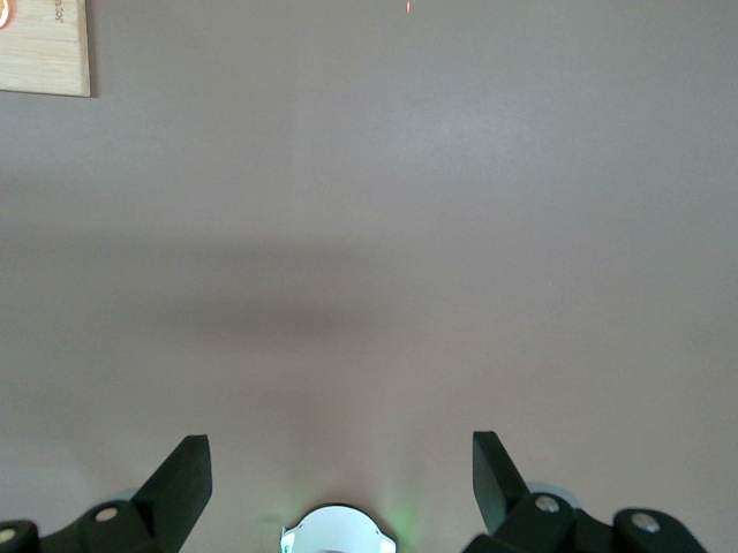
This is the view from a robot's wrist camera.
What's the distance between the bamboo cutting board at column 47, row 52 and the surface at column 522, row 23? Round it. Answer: 62 cm.
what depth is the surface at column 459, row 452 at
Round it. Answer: 70 cm.
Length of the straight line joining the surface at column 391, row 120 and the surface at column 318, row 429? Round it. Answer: 47 cm.
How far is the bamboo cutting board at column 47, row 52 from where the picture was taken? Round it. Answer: 59 cm.
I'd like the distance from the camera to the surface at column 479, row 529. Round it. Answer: 73 cm.
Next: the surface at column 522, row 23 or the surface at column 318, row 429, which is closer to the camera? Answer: The surface at column 522, row 23.
